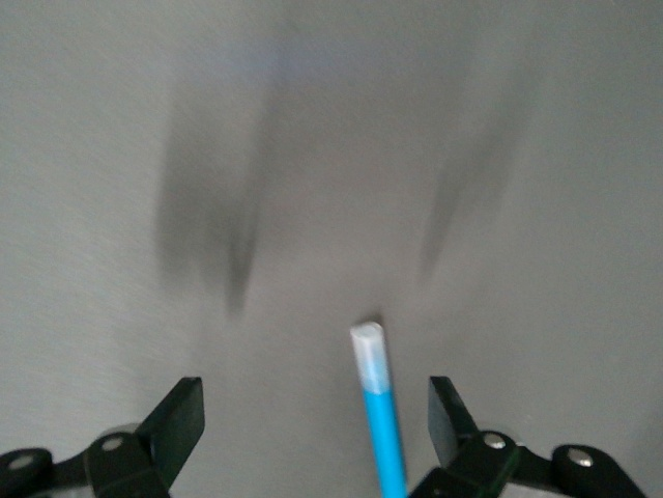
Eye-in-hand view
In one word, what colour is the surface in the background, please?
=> Grey
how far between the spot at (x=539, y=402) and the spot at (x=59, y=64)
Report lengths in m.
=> 0.305 meters
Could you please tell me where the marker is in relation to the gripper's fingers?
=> The marker is between the gripper's two black fingers.
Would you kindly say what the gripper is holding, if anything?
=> The gripper's fingers are open and don't appear to be holding anything.
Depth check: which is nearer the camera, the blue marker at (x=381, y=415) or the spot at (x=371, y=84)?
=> the spot at (x=371, y=84)
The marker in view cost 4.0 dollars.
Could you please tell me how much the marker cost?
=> 4.0 dollars
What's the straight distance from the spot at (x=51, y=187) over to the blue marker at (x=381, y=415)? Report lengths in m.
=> 0.183 meters
